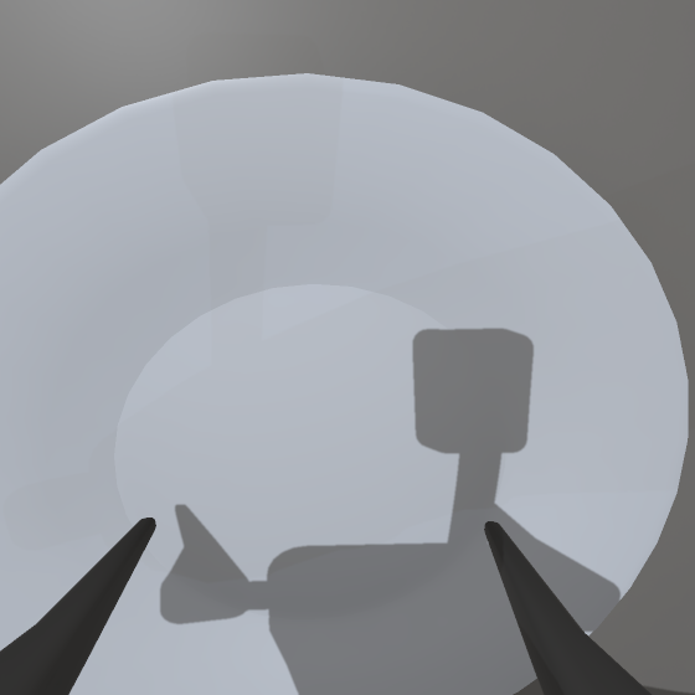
What's the distance from my viewpoint to the plate at (324, 390)?
[1] 32 centimeters
[2] 68 centimeters
[3] 7 centimeters
[4] 15 centimeters
[4] 15 centimeters
What's the distance from my viewpoint to the surface at (328, 374)?
[1] 14 centimeters
[2] 9 centimeters
[3] 6 centimeters
[1] 14 centimeters
What's the distance from my viewpoint to the surface at (603, 202)?
[1] 11 centimeters
[2] 6 centimeters
[1] 11 centimeters
What's the distance from my viewpoint to the surface at (381, 233)?
[1] 13 centimeters
[2] 18 centimeters
[1] 13 centimeters
What's the distance from my viewpoint to the surface at (178, 195)?
[1] 4 centimeters
[2] 7 centimeters
[3] 18 centimeters
[4] 11 centimeters
[4] 11 centimeters
